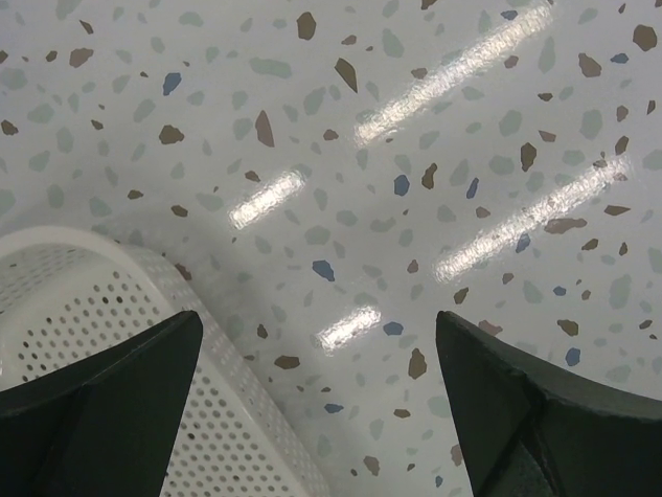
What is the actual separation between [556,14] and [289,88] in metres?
0.197

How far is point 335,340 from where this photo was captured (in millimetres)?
335

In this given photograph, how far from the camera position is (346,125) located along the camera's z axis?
1.002 ft

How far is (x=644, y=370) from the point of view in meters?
0.319

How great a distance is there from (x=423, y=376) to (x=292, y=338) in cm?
11.2

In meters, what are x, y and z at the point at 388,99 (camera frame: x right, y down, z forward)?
(0.043, -0.110, 0.300)

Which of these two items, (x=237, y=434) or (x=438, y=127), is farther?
(x=237, y=434)

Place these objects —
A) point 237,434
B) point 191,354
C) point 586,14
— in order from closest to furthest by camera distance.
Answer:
point 191,354 < point 586,14 < point 237,434

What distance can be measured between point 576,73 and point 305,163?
0.678ft

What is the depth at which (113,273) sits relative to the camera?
335 millimetres

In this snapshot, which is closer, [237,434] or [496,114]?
[496,114]

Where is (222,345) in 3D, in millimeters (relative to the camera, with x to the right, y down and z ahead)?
(-80, 71, 300)

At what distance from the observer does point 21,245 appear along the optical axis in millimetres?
248

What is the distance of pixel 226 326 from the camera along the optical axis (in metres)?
0.340

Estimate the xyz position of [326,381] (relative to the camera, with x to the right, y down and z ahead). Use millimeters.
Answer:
(-3, 112, 341)

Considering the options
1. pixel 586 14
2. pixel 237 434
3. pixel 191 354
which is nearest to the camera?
pixel 191 354

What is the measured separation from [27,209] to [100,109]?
4.13 inches

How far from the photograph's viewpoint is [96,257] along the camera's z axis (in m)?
0.330

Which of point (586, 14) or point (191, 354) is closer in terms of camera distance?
point (191, 354)

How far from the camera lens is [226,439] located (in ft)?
1.150

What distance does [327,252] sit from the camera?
32.3 cm

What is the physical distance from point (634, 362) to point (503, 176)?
0.186 metres
